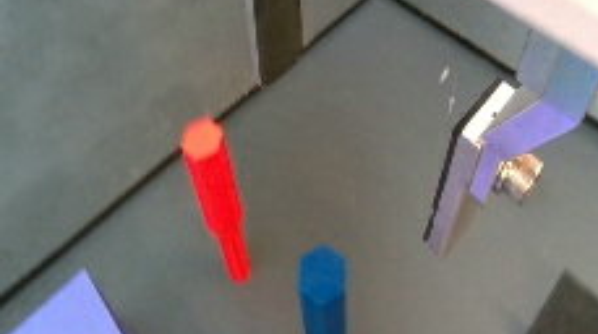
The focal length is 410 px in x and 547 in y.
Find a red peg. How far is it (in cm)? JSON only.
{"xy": [207, 160], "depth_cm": 21.2}
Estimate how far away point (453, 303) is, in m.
0.277
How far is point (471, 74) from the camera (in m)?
0.385
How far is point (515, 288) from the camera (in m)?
0.280
